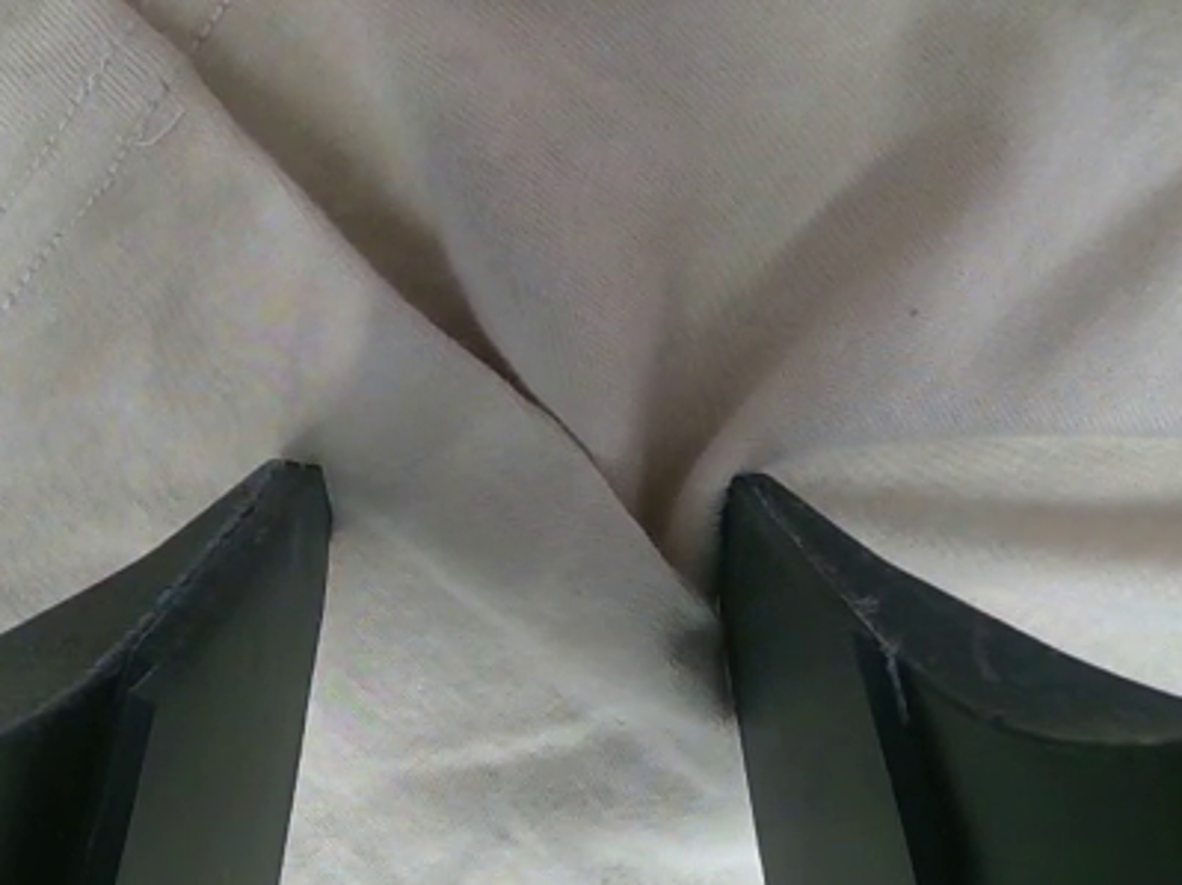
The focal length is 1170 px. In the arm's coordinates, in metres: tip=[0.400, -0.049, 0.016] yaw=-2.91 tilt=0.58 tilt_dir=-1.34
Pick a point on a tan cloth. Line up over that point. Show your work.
Tan cloth: at (558, 81)
Going straight down, the gripper lands at: (518, 495)
Offset right in the image ~ 0.004 m
Offset up in the image ~ 0.052 m
Image right, in the arm's axes = (cos(yaw), sin(yaw)) = (cos(-2.91), sin(-2.91)) = (-0.973, -0.230)
Image up, in the arm's axes = (-sin(yaw), cos(yaw)) = (0.230, -0.973)
Move = offset right * image right + offset up * image up = 0.004 * (-0.973, -0.230) + 0.052 * (0.230, -0.973) = (0.008, -0.052) m
Goal = tip + move = (0.400, -0.049) + (0.008, -0.052) = (0.408, -0.101) m
Distance to move = sqrt(0.008**2 + (-0.052)**2) = 0.053 m
Lined up before moving (within 0.02 m)? 0.053 >= 0.02, so no
